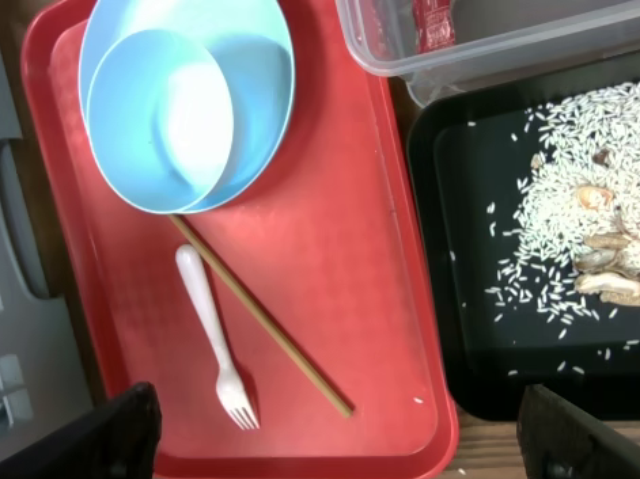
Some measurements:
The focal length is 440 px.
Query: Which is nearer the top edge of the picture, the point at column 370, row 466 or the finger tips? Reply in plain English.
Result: The finger tips are closer to the top edge than the point at column 370, row 466.
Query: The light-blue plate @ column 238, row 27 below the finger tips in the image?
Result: No.
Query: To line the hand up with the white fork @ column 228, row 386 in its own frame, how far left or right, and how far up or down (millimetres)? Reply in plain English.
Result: Move the gripper 88mm left and 177mm down.
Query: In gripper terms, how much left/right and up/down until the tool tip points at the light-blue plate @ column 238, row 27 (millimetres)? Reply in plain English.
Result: Approximately 71mm left and 81mm up.
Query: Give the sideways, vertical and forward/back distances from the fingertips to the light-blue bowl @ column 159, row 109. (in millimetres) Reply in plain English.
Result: Go 140mm left, 25mm up and 279mm forward.
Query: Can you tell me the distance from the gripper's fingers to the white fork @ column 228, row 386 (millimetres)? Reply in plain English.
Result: 280mm from the fingertips.
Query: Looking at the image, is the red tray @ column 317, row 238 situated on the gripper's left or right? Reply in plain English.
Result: It's left for the red tray @ column 317, row 238.
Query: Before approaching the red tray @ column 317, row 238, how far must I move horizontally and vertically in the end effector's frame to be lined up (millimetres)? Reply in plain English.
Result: Shift 16mm left and 57mm down.
